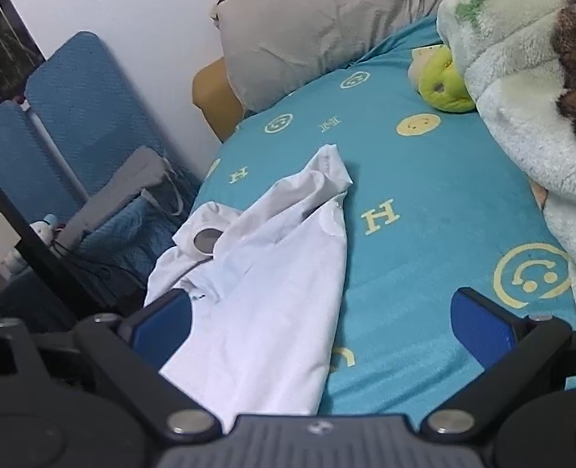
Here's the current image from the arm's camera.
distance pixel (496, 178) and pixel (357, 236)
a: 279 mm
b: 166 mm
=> b
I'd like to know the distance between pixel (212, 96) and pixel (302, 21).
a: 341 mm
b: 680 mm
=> a
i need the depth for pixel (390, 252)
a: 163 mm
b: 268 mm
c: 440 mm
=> c
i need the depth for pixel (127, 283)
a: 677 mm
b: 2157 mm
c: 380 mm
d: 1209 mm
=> d
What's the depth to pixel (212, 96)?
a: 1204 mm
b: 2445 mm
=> a
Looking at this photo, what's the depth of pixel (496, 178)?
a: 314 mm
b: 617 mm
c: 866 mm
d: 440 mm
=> d
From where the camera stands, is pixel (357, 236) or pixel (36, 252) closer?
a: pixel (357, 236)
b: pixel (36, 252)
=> a
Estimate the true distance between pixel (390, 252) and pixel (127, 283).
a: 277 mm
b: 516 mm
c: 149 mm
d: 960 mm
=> d
